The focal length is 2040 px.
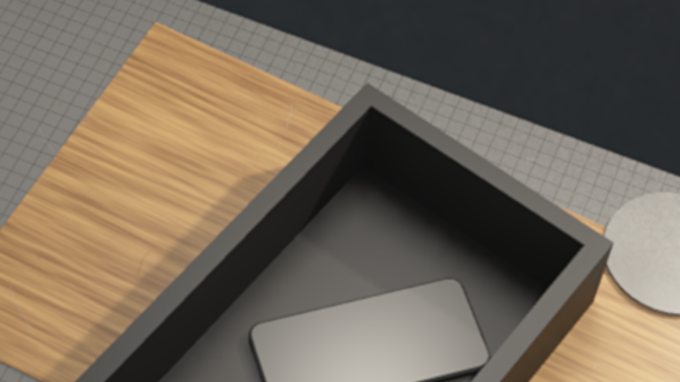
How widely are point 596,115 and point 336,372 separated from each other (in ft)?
2.10

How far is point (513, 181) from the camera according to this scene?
1.33 meters

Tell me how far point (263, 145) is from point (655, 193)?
0.909 feet

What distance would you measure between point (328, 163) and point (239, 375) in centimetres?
15.2

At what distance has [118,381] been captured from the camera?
4.107ft

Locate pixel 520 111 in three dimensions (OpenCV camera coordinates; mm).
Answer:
(171, -75, 1919)

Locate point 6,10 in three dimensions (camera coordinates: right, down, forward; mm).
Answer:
(-240, -130, 1479)

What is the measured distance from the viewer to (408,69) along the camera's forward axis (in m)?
1.94

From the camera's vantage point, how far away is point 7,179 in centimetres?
139.8

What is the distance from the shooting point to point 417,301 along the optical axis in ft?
4.43

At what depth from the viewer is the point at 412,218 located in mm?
1398

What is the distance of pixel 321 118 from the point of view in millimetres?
1443

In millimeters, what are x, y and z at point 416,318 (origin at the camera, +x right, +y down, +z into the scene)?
(51, 84, 1345)

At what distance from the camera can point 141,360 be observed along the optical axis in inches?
49.77

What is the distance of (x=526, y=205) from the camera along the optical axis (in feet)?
4.34
